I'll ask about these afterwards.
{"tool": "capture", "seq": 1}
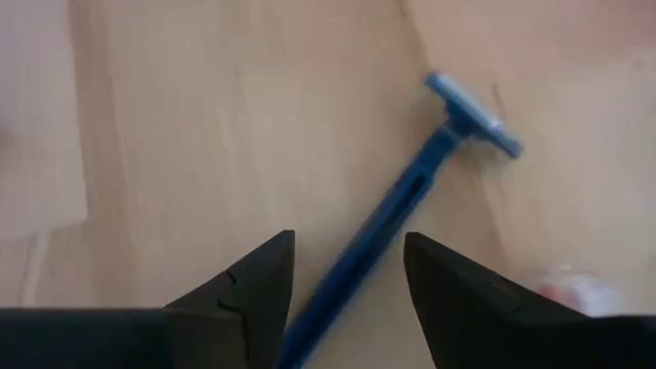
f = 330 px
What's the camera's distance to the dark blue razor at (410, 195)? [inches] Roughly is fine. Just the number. 5
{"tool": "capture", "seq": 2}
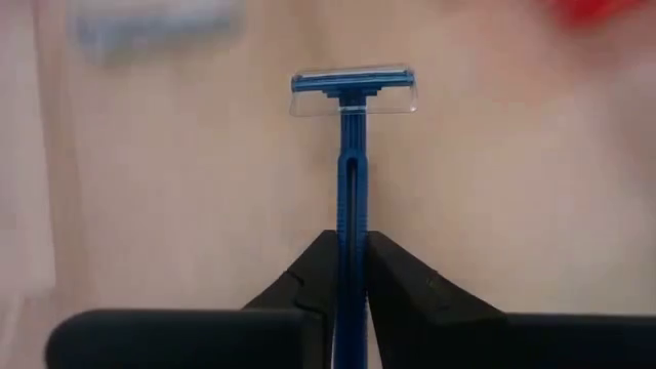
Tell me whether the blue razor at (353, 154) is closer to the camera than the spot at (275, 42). Yes
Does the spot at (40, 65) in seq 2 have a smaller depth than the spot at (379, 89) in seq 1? No
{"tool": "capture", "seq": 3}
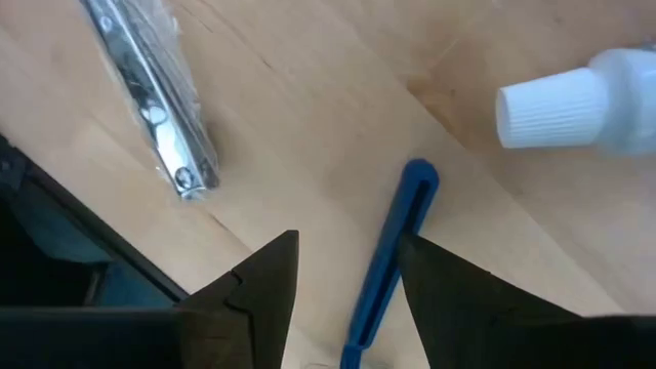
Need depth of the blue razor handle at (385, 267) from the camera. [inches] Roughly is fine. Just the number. 5
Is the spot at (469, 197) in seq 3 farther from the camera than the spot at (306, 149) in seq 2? No
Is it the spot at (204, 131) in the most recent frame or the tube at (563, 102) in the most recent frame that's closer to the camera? tube at (563, 102) in the most recent frame
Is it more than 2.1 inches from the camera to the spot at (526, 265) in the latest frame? Yes
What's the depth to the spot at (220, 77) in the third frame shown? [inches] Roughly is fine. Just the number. 4
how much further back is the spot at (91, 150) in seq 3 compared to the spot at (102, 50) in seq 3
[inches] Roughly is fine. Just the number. 1
